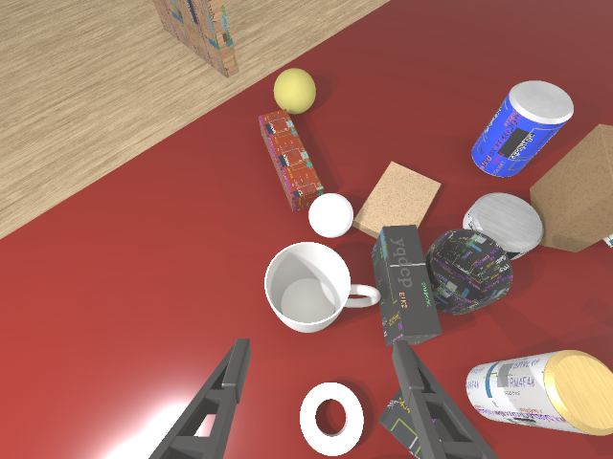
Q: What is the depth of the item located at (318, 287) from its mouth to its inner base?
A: 86 mm
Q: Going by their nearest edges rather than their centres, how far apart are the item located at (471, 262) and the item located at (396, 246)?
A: 11 mm
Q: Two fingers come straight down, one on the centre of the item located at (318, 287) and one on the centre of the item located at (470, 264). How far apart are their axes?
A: 176 mm
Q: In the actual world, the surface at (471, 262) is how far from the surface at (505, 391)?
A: 165 mm
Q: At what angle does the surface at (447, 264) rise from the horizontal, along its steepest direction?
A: 0 deg
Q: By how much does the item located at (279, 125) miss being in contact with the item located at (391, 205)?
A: 52 mm
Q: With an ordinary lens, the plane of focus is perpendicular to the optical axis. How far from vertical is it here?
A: 63 deg
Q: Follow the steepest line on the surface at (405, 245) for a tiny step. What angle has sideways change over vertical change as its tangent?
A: 90 deg
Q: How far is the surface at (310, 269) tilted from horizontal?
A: 82 deg
